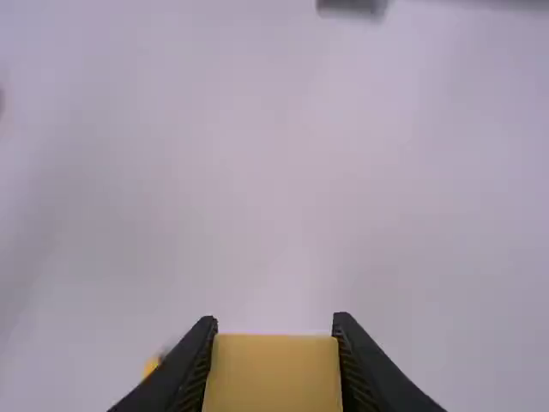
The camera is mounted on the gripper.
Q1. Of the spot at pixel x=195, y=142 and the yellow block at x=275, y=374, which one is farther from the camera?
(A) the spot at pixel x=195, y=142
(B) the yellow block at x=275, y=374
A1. (A)

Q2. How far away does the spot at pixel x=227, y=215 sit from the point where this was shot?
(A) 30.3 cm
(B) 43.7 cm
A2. (A)

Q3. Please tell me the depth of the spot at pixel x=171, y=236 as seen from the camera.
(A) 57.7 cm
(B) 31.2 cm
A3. (B)

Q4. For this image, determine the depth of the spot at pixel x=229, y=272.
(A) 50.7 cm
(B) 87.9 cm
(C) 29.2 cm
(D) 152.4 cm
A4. (C)

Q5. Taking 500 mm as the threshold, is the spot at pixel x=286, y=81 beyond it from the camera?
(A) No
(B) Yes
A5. (A)

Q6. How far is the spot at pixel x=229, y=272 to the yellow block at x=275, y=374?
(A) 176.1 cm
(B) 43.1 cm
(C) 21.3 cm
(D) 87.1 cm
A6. (C)

